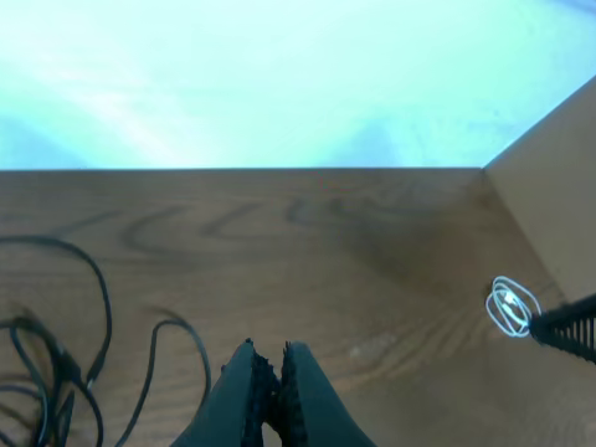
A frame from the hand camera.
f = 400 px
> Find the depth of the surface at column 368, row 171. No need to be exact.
Looks like 0.77 metres.
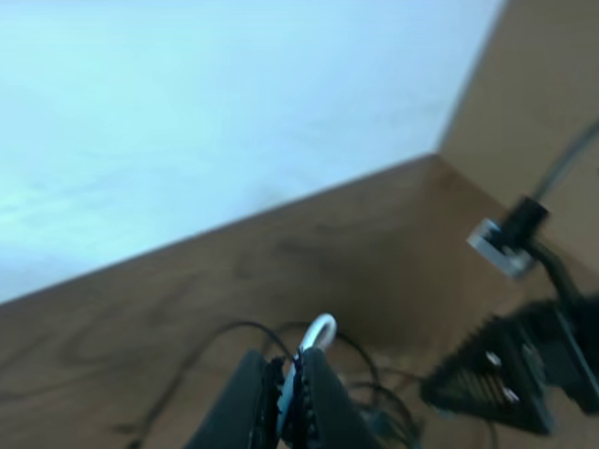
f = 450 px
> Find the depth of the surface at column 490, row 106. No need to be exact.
Looks like 0.85 metres.
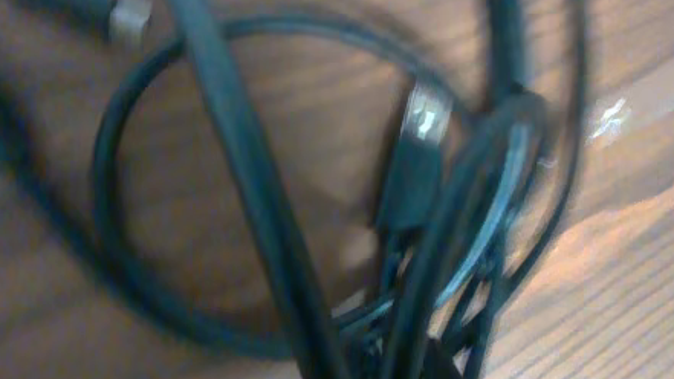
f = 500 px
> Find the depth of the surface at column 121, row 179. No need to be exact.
Looks like 0.12 metres.
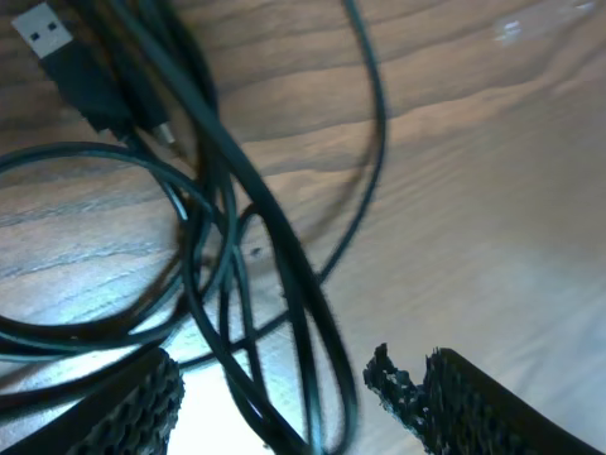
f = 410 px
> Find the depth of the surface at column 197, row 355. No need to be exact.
Looks like 0.17 metres.
